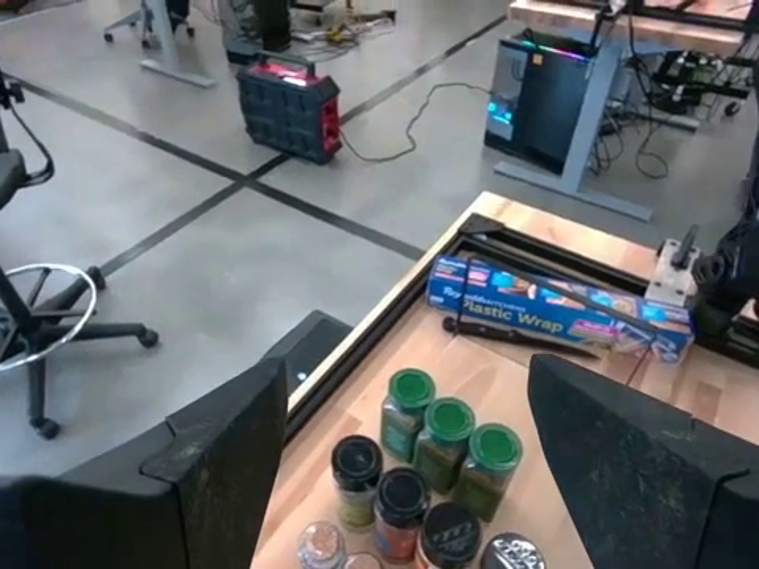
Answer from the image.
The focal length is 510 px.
> Which way along the left-right axis of the frame is the hand from the green-lidded spice jar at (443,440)?
Left.
> Should the gripper move right or left so that it ends up closer to the green lid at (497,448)?
Right.
> Which vertical image direction should the gripper follow to keep its distance from the green-lidded spice jar?
Up.
> which way vertically in the image should the gripper go to back away from the green lid, down or up?
Up.
